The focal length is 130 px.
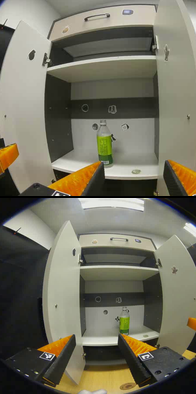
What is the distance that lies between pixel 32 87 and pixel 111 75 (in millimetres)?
363

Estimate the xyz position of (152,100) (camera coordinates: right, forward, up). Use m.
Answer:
(0.268, 0.621, -0.012)

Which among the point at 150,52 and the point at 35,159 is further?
the point at 150,52

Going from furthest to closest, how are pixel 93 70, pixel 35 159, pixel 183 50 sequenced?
pixel 93 70, pixel 35 159, pixel 183 50

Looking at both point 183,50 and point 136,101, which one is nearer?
point 183,50

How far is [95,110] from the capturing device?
0.701 m

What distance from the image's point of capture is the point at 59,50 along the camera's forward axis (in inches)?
24.38

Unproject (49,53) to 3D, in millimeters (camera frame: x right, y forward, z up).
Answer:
(-238, 536, 238)

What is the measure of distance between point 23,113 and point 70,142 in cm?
38.1

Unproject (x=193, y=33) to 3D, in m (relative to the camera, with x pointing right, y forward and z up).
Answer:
(0.131, 0.138, 0.125)

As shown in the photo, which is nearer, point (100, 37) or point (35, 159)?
point (35, 159)

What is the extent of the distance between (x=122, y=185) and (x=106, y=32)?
0.791 meters

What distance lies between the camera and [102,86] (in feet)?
2.301

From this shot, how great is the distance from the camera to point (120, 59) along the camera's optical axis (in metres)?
0.431

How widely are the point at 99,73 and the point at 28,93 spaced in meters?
0.322

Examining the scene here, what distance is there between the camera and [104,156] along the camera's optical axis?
47.1 centimetres

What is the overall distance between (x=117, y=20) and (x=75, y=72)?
311 millimetres

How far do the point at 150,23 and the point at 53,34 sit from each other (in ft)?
1.414

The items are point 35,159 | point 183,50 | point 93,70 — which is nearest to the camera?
point 183,50

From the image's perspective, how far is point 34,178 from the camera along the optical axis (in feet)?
1.128

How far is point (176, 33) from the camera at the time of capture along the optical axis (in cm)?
18.9

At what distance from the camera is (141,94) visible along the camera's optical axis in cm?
63.8

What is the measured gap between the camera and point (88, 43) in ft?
2.016
